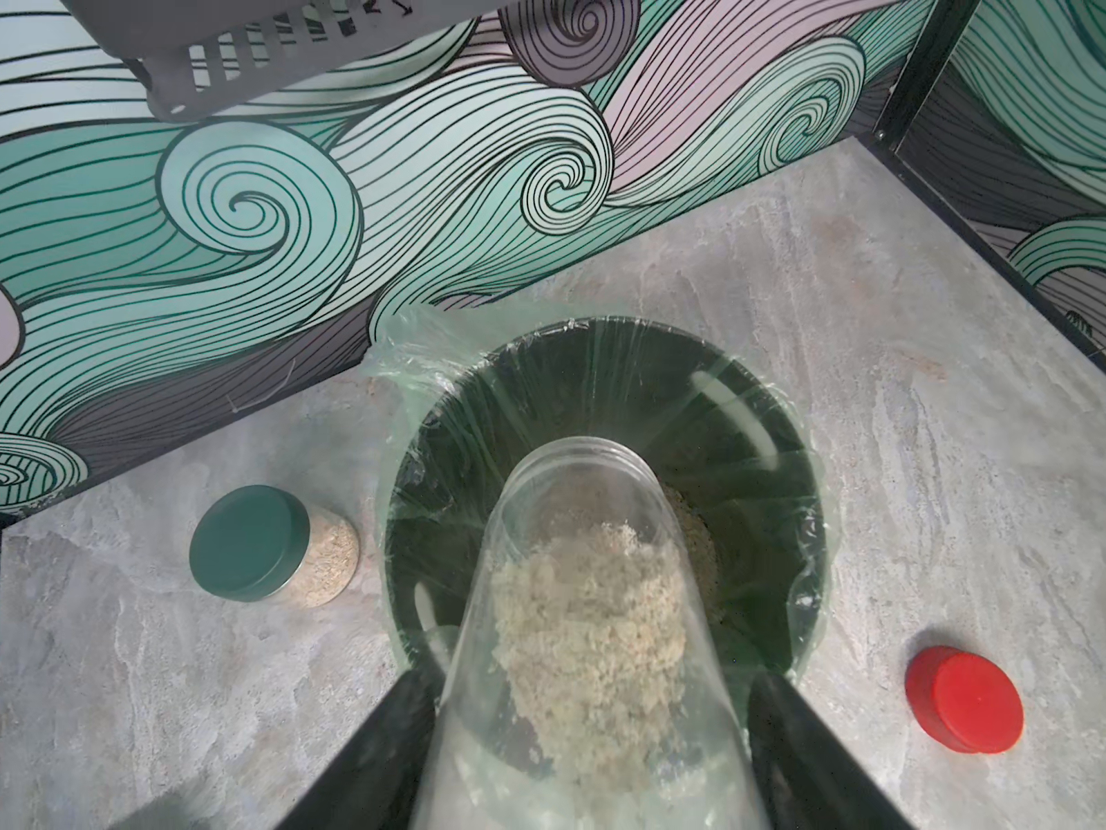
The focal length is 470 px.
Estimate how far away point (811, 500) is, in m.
0.203
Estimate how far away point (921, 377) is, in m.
0.484
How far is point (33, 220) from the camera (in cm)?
34.2
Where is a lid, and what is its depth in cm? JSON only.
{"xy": [251, 534], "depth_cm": 36.0}
